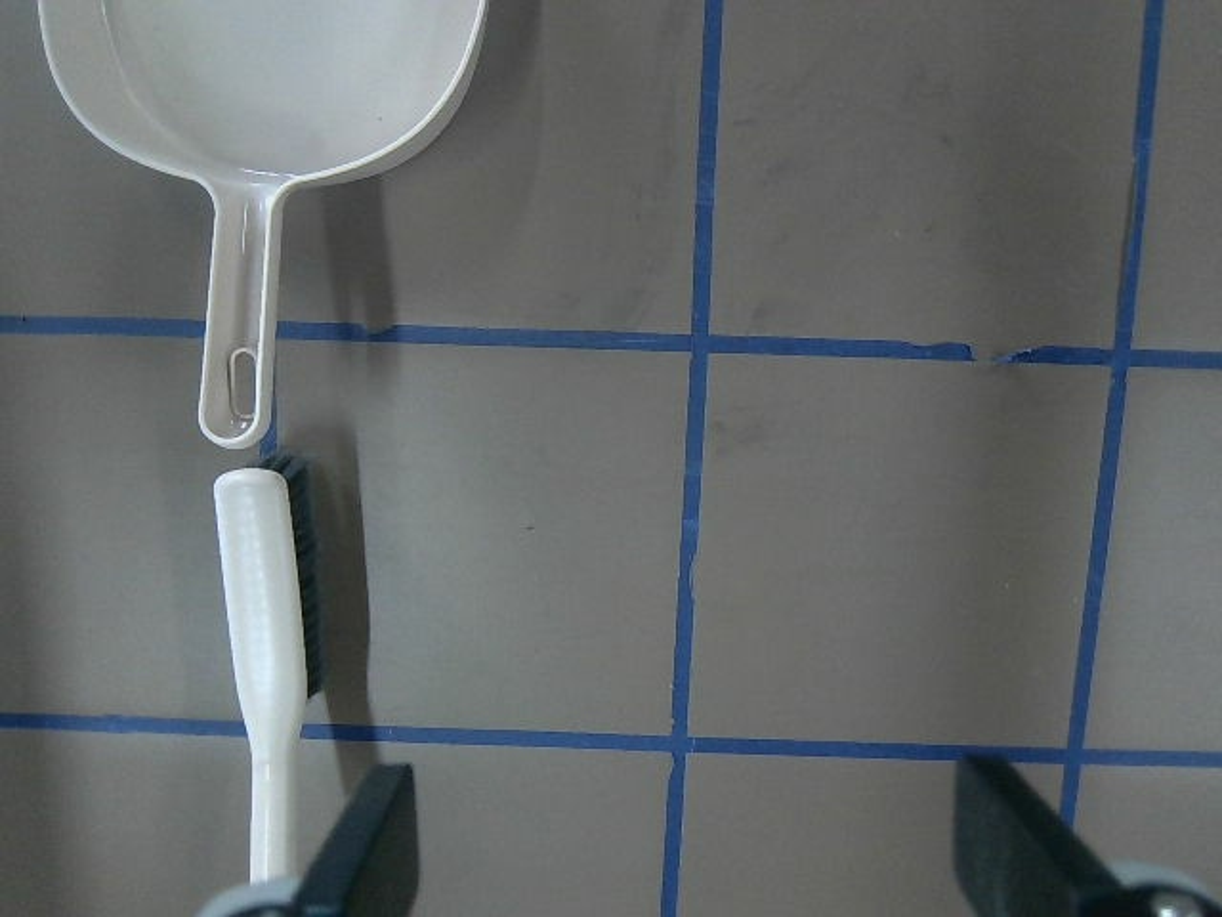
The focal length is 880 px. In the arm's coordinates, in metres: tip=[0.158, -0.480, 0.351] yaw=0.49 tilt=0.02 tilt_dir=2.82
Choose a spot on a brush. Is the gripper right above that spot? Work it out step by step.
Brush: pixel (264, 524)
Where the gripper would land: (646, 511)
Offset right in the picture ≈ -0.200 m
Offset up in the picture ≈ 0.003 m
Picture right, in the arm's axes = (cos(yaw), sin(yaw)) = (cos(0.49), sin(0.49)) = (0.882, 0.471)
Picture up, in the arm's axes = (-sin(yaw), cos(yaw)) = (-0.471, 0.882)
Move = offset right × picture right + offset up × picture up = -0.200 × (0.882, 0.471) + 0.003 × (-0.471, 0.882) = (-0.178, -0.092) m
Target = tip + move = (0.158, -0.480) + (-0.178, -0.092) = (-0.020, -0.572) m
Distance to move = √((-0.178)² + (-0.092)²) = 0.200 m
Lined up (within 0.02 m)? 0.200 ≥ 0.02, so no
